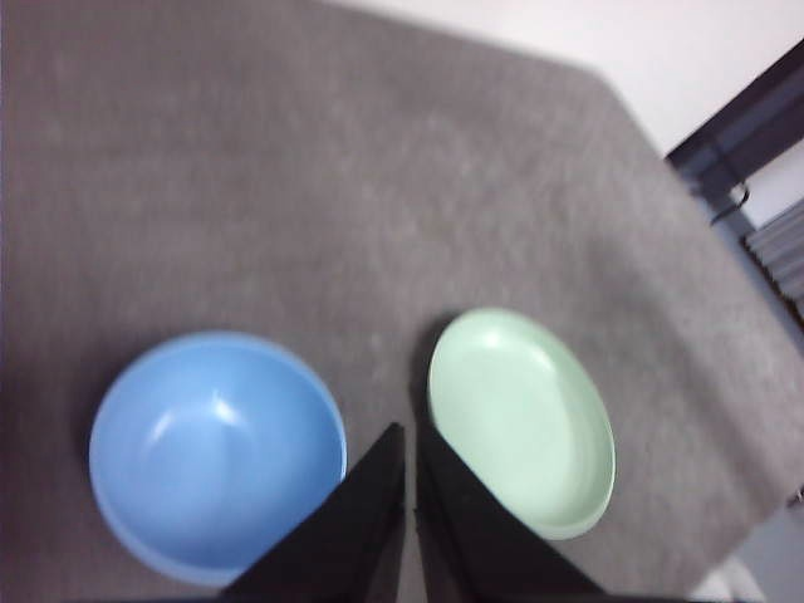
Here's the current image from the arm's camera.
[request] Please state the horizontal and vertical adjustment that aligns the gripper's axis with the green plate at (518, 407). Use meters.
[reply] 0.096 m right, 0.201 m down.
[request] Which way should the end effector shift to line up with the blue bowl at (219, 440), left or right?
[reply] Left.
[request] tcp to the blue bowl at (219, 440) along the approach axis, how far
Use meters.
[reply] 0.204 m.
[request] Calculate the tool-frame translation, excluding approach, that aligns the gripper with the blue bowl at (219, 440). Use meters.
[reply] 0.123 m left, 0.138 m down.
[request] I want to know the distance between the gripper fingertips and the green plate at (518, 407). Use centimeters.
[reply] 41.4 cm.
